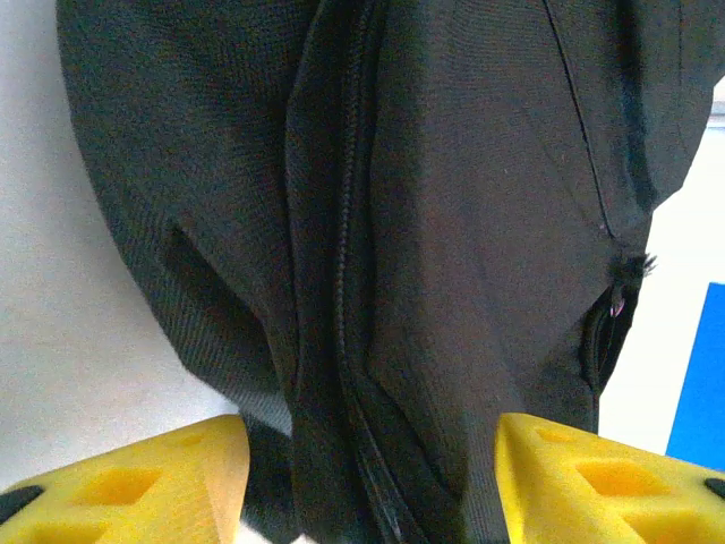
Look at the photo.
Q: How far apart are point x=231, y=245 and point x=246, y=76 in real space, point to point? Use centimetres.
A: 3.3 cm
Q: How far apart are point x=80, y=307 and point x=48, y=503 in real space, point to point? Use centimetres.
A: 4.7 cm
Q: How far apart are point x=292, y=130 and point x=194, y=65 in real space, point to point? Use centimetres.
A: 2.2 cm
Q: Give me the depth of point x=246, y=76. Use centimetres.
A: 8.6 cm
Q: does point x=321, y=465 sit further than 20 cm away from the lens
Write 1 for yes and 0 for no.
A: 0
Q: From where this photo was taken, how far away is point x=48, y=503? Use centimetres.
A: 6.0 cm
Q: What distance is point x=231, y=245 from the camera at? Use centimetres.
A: 8.4 cm
